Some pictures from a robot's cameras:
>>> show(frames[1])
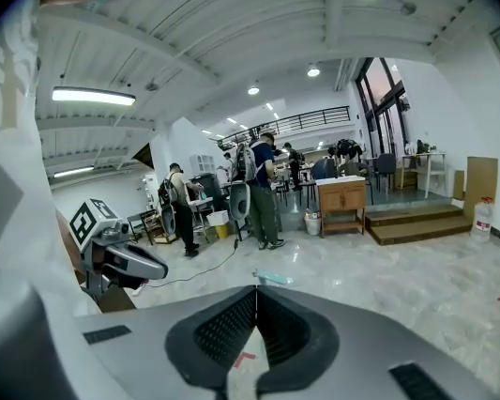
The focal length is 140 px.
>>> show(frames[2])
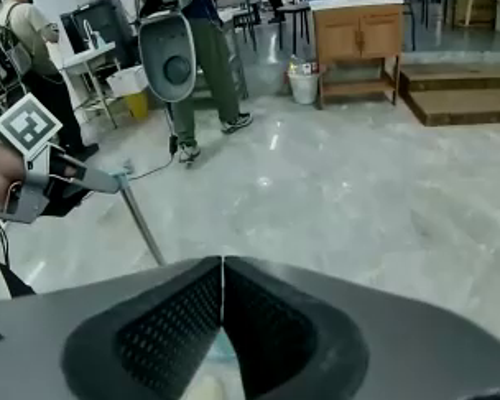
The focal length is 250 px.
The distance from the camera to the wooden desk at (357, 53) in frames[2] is 140 cm.
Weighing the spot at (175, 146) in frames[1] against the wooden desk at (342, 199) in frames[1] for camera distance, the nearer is the wooden desk at (342, 199) in frames[1].
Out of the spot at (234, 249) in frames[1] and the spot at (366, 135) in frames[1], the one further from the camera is the spot at (366, 135) in frames[1].
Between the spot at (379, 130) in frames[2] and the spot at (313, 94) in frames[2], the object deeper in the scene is the spot at (313, 94) in frames[2].
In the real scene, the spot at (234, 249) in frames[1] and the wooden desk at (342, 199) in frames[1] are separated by 164 cm, point to point.
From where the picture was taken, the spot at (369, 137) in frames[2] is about 143 cm away.
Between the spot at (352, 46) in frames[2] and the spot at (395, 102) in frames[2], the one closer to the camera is the spot at (352, 46) in frames[2].
